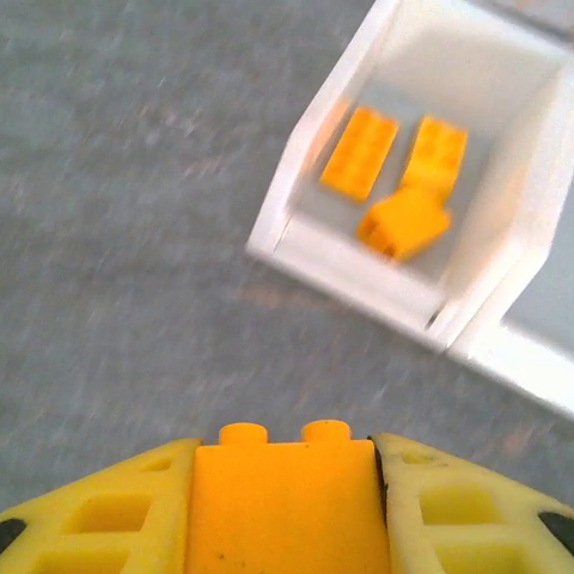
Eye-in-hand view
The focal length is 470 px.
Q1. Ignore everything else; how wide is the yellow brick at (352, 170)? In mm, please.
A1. 31 millimetres

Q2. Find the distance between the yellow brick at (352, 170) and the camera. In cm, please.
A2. 30 centimetres

